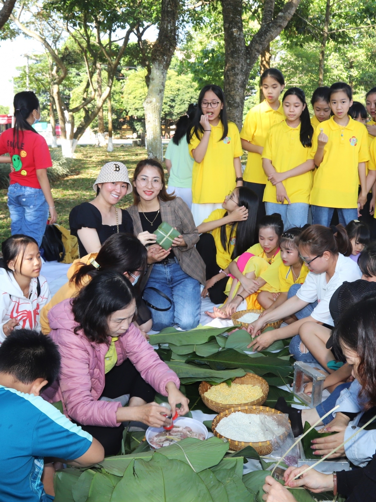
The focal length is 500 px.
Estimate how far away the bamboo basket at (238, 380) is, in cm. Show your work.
Edge pixels: (201, 398), (268, 386)
Real span: about 36.6 cm
Span in the image = sqrt((268 - 201)^2 + (398 - 386)^2) = 68 px
Distance = focal length * real span / span in the image = 500 * 36.6 / 68 = 269.1 cm
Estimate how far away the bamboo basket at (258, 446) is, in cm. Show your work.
Edge pixels: (220, 412), (281, 412)
Real span: about 25.8 cm
Span in the image = 281 - 220 = 61 px
Distance = focal length * real span / span in the image = 500 * 25.8 / 61 = 211.5 cm
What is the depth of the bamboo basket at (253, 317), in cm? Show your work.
Edge pixels: (231, 318), (281, 321)
Real span: about 36.3 cm
Span in the image = sqrt((281 - 231)^2 + (321 - 318)^2) = 50 px
Distance = focal length * real span / span in the image = 500 * 36.3 / 50 = 363.0 cm
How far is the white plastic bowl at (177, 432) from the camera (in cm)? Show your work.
Edge pixels: (145, 438), (206, 427)
Real span: about 28.0 cm
Span in the image = sqrt((206 - 145)^2 + (438 - 427)^2) = 62 px
Distance = focal length * real span / span in the image = 500 * 28.0 / 62 = 225.8 cm
